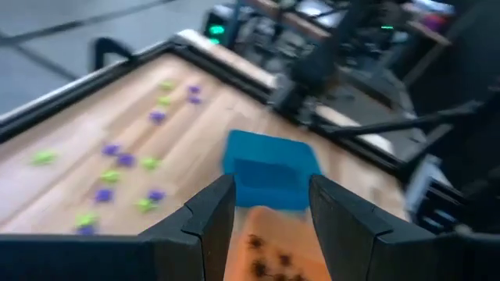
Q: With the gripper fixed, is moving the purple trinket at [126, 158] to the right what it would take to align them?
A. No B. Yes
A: B.
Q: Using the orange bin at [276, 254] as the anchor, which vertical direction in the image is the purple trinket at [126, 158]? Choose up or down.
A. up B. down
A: A.
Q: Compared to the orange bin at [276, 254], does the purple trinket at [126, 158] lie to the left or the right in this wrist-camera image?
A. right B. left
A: B.
